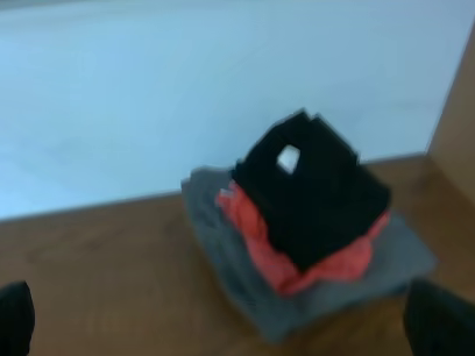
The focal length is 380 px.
Question: Could you work out the distance between the black fabric at 320,204 and the dark cloth at 403,261?
Answer: ~15.9 centimetres.

Question: Give your best guess for how wide the black fabric at 320,204 is.
Answer: ~18.8 centimetres.

Question: what depth is the dark cloth at 403,261 at
Answer: ~52.3 centimetres.

